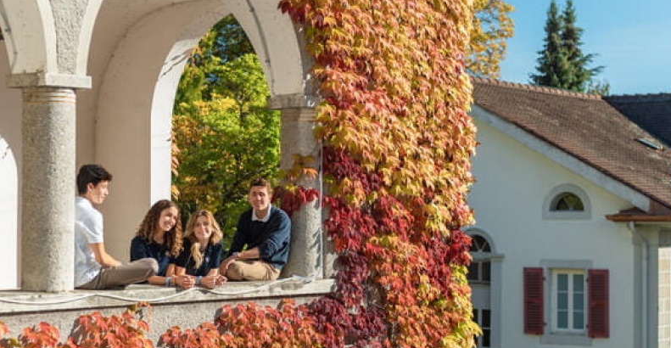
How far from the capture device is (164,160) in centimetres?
1356

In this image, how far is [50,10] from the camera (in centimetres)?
891

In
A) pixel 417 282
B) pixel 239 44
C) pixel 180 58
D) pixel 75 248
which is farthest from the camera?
pixel 239 44

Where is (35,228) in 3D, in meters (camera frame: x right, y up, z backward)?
(-1.86, -0.34, -8.85)

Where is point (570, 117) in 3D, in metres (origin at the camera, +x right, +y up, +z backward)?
(5.68, 1.36, -34.21)

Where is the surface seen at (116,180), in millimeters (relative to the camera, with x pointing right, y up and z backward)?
(-2080, -61, -13576)

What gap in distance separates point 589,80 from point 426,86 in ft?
169

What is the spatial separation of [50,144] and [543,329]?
22.5 meters

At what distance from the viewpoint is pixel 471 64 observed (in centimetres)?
3718

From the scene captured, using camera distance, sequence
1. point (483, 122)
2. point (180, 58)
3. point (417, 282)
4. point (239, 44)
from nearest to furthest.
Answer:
point (417, 282) → point (180, 58) → point (483, 122) → point (239, 44)

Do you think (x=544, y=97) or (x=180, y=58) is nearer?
(x=180, y=58)

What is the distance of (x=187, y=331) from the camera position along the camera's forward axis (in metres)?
9.47

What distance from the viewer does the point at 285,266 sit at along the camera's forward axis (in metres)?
10.7

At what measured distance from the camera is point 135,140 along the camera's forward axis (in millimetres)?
13494

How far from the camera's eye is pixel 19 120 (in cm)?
1268

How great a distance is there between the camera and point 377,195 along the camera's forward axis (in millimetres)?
11010

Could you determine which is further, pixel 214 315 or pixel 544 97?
pixel 544 97

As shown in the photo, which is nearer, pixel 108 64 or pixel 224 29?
pixel 108 64

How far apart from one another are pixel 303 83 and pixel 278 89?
0.72 feet

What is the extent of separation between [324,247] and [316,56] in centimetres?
145

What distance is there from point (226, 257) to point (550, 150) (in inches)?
805

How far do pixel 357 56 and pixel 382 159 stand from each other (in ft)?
2.74

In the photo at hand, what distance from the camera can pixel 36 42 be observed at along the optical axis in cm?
890
